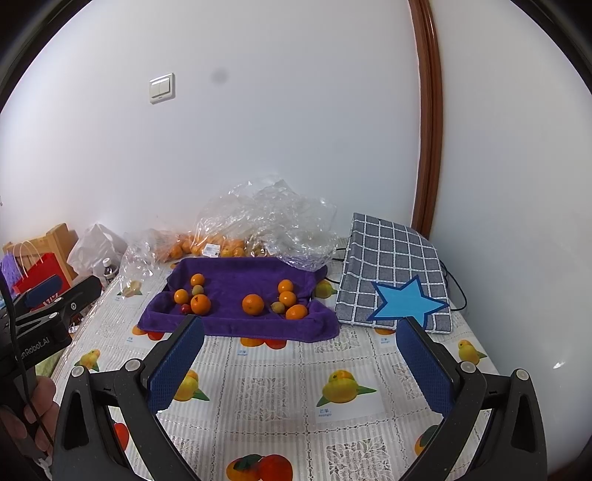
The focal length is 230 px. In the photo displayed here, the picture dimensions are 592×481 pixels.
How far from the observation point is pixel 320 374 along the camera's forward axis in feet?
1.035

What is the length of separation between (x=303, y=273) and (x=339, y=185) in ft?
1.008

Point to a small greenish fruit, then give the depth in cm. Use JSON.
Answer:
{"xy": [277, 307], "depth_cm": 42.0}

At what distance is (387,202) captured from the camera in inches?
26.98

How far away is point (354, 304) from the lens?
421 mm

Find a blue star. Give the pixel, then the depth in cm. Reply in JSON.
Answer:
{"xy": [407, 302], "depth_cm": 41.1}

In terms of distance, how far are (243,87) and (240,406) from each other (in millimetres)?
716

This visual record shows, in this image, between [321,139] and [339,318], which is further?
[321,139]

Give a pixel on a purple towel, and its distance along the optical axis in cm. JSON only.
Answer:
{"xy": [236, 281], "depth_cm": 51.5}

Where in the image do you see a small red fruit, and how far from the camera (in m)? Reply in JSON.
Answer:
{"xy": [186, 308], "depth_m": 0.409}

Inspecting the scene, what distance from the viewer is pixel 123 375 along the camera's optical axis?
0.054m

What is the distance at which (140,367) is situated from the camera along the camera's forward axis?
6.0cm

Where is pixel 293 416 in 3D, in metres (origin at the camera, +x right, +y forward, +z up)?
(-0.010, 0.252, -0.224)

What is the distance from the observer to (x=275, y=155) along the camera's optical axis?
23.74 inches

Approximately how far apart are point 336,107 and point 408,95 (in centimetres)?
23.5

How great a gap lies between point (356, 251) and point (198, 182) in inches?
19.57

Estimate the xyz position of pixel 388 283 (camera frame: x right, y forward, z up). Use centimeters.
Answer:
(19.0, 46.4, -6.8)

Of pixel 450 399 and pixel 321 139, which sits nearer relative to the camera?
pixel 450 399

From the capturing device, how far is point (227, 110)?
1.721ft

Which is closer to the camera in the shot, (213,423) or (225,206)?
(213,423)

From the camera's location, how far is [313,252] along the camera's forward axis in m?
0.538
